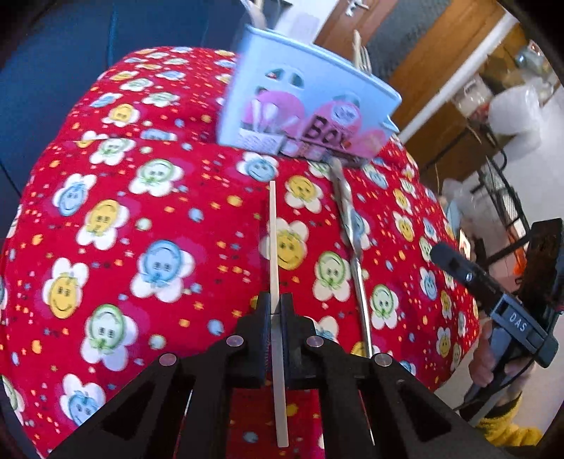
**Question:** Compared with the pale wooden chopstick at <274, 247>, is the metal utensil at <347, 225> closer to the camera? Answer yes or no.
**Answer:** no

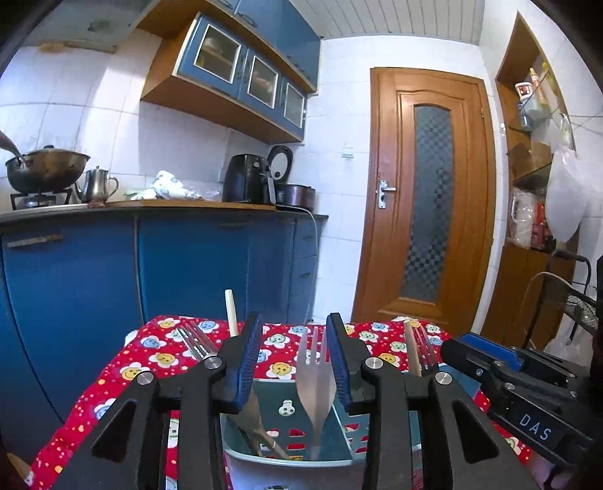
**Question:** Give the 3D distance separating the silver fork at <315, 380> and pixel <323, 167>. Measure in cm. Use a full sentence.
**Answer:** Taking depth into account, the silver fork at <315, 380> and pixel <323, 167> are 156.9 cm apart.

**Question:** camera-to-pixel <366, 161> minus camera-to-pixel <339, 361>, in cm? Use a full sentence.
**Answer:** The distance from the camera to pixel <366, 161> exceeds that to pixel <339, 361> by 129.1 cm.

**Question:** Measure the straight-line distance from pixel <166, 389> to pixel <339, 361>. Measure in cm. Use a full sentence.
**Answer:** The segment joining pixel <166, 389> and pixel <339, 361> has a length of 6.7 cm.

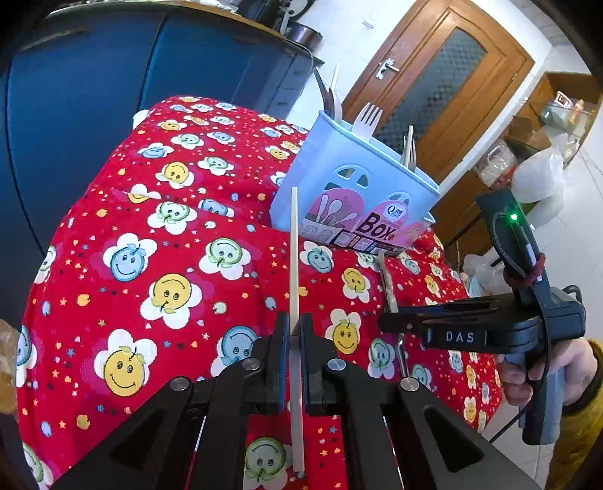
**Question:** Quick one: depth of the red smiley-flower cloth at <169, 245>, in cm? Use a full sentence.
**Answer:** In this image, the depth of the red smiley-flower cloth at <169, 245> is roughly 15.2 cm.

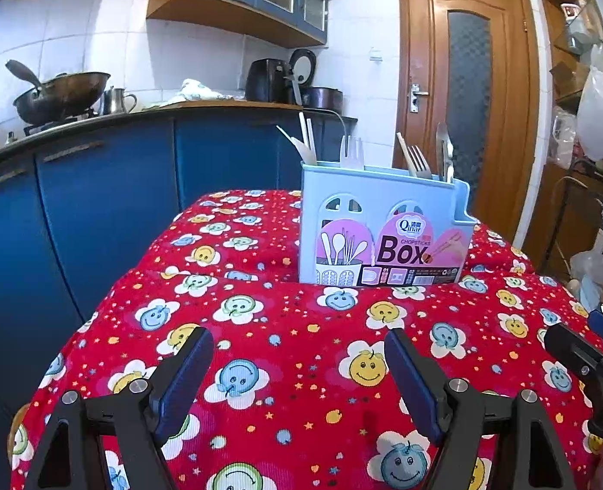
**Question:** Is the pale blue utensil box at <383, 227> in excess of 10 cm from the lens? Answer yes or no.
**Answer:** yes

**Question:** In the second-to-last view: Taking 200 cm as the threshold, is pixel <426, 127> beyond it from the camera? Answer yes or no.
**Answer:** no

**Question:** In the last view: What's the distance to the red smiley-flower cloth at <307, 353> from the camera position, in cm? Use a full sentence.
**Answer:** The distance from the camera to the red smiley-flower cloth at <307, 353> is 17.3 cm.

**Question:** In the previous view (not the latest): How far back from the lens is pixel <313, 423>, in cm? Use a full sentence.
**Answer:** Pixel <313, 423> appears at a camera distance of 12.3 cm.

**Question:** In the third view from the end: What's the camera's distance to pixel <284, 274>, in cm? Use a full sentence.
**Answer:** As far as I can tell, pixel <284, 274> is 120.7 cm from the camera.

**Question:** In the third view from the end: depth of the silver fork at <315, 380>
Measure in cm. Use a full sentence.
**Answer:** Seen from the camera, the silver fork at <315, 380> lies at a depth of 12.1 cm.

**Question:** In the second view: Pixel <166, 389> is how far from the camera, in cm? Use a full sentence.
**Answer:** Pixel <166, 389> sits 6.3 cm from the camera.

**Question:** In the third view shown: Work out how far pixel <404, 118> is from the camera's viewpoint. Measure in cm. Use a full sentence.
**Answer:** The distance from the camera to pixel <404, 118> is 119.1 cm.

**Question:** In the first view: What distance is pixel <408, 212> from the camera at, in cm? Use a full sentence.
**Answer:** The camera is separated from pixel <408, 212> by 24.7 cm.

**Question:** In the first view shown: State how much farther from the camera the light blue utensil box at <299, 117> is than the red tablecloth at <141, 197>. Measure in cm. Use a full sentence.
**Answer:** The light blue utensil box at <299, 117> is farther from the camera than the red tablecloth at <141, 197> by 3.5 cm.

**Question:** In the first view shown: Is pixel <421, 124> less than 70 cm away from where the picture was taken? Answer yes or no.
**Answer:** no

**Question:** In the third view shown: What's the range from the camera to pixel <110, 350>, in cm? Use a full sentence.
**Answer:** The distance between the lens and pixel <110, 350> is 9.3 cm.

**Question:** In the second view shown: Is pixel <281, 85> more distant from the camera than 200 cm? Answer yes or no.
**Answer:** no

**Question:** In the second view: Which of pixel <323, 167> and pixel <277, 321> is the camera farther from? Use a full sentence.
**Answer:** Of pixel <323, 167> and pixel <277, 321>, the more remote from the camera is pixel <323, 167>.

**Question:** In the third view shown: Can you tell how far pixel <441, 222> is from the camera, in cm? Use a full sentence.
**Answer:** The distance between the lens and pixel <441, 222> is 120.9 cm.

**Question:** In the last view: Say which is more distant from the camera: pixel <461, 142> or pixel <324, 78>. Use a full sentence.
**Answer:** Comparing how far pixel <461, 142> and pixel <324, 78> are from the camera, the farther is pixel <324, 78>.

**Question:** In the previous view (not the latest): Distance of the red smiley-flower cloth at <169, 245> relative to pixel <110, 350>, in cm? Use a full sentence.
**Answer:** Taking depth into account, pixel <110, 350> and the red smiley-flower cloth at <169, 245> are 8.7 cm apart.

